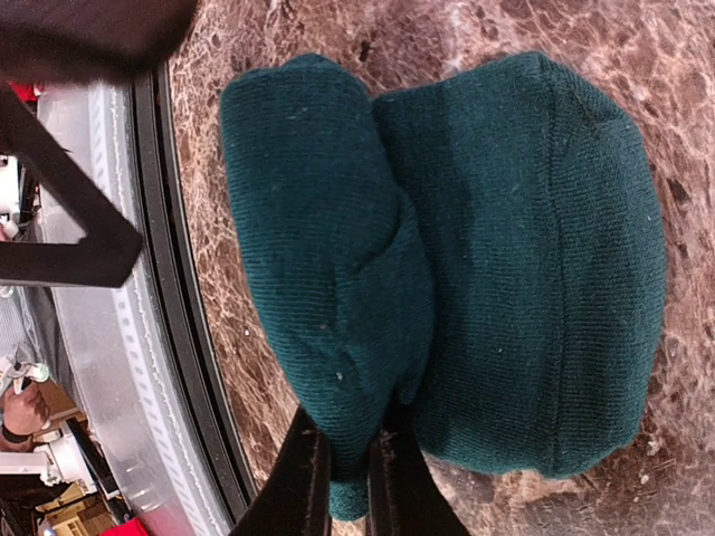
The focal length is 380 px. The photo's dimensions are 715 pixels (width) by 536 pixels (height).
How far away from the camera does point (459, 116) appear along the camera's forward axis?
0.066 metres

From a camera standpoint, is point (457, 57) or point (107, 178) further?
point (107, 178)

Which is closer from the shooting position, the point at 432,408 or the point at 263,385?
the point at 432,408

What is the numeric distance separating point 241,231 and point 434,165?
0.038 m

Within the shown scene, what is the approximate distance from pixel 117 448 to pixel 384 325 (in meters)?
0.451

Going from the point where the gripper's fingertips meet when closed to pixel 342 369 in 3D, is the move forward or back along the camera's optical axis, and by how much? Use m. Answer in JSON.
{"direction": "back", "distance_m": 0.019}

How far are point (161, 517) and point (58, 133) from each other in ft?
1.379

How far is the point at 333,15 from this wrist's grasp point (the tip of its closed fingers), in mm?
96

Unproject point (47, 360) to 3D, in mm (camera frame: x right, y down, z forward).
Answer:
(-719, 220, 711)

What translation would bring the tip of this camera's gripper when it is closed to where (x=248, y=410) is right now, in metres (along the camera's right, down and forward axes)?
(-0.040, 0.027, 0.063)

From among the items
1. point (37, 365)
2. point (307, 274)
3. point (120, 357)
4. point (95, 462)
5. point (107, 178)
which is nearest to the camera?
point (307, 274)

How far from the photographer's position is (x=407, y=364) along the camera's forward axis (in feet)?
0.234

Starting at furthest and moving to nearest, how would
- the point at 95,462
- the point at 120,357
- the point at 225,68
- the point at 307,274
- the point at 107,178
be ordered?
the point at 95,462
the point at 120,357
the point at 107,178
the point at 225,68
the point at 307,274

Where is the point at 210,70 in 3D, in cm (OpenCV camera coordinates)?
(-5.0, -7.2, 12.1)

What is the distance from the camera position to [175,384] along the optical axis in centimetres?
18.8

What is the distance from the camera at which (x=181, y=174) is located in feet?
0.474

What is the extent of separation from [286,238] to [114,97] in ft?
0.652

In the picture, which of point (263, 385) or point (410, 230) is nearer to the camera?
point (410, 230)

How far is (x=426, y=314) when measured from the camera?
7.3cm

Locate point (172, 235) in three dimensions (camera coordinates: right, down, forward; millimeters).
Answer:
(-77, -15, 158)

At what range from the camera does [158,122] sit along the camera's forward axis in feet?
0.505

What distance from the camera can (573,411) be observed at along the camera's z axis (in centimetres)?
5.7

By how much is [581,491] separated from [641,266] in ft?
0.175

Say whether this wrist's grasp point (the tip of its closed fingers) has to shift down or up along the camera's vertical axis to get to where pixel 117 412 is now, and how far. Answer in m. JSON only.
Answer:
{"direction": "down", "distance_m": 0.106}

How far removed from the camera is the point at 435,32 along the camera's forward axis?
70mm

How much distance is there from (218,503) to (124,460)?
255 millimetres

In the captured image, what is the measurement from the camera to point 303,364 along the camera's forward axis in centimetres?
6.2
